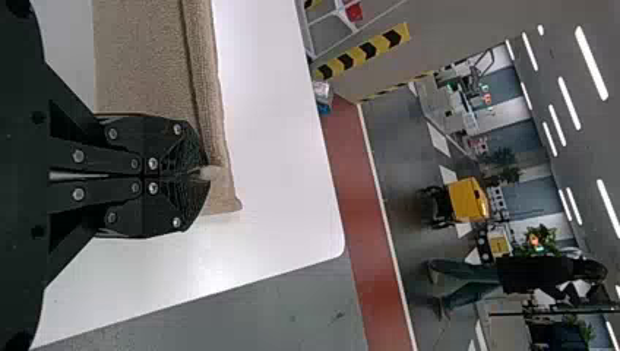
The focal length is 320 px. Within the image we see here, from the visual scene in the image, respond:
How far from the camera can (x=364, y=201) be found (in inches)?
109.33

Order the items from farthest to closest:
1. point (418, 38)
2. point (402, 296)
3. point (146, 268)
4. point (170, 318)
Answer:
point (402, 296) > point (418, 38) > point (170, 318) > point (146, 268)

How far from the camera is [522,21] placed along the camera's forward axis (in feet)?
7.443

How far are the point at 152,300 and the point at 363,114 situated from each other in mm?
3210

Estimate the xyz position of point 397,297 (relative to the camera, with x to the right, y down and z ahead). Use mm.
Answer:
(728, 1094, 2802)

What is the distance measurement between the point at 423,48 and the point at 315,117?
2.096 metres

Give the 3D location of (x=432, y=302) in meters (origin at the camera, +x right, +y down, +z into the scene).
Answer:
(1.340, 1.461, 3.608)

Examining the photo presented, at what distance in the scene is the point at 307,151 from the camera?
592 mm

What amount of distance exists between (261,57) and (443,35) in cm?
215.4

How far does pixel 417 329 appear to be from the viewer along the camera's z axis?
2.991m

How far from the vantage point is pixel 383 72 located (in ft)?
8.650

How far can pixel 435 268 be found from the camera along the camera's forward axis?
3.947 meters

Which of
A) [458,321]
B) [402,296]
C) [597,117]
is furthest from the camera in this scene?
[597,117]

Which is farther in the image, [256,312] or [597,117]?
[597,117]

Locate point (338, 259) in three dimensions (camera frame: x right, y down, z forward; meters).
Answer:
(0.158, 0.571, 2.120)

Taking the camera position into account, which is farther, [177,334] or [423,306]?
[423,306]

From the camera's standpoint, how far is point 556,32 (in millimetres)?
6369

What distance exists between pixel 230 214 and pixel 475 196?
450.9 centimetres

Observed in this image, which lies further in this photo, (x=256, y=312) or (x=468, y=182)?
(x=468, y=182)

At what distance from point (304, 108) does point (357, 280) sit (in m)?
1.886

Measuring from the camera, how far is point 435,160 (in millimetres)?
6138

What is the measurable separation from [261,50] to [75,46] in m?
0.306

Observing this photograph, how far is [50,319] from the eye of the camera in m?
0.231
